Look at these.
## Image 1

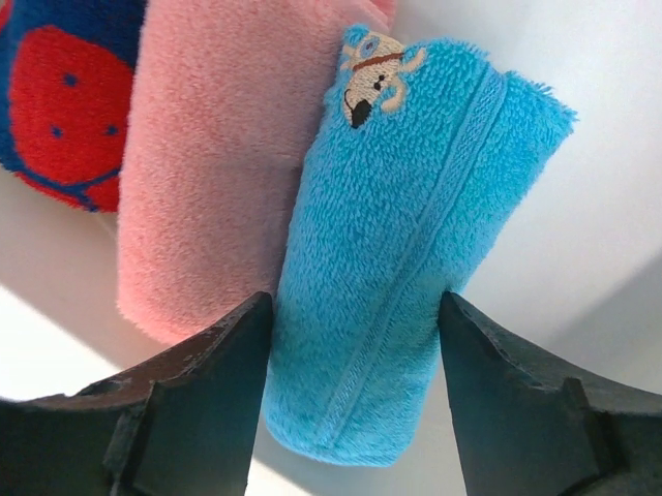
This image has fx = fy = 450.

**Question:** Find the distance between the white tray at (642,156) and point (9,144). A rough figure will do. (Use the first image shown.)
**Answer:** ~23cm

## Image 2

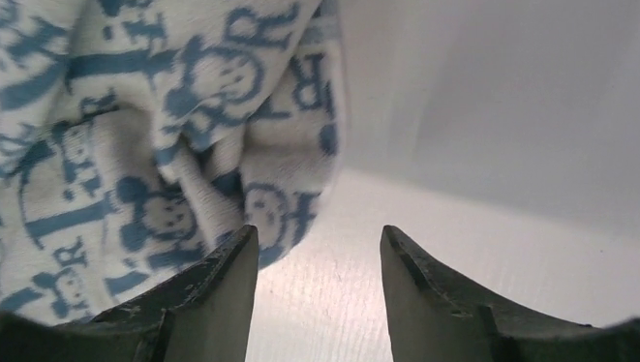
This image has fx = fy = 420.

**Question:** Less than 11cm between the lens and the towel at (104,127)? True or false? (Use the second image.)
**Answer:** false

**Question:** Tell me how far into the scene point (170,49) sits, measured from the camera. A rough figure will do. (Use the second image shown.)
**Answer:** ~16cm

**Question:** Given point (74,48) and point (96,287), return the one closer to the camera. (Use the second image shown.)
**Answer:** point (74,48)

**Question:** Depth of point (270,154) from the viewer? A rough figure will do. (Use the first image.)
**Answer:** ~14cm

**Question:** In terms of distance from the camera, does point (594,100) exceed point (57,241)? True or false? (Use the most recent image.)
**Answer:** false

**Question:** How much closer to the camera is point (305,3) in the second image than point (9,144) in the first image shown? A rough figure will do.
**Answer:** 2cm

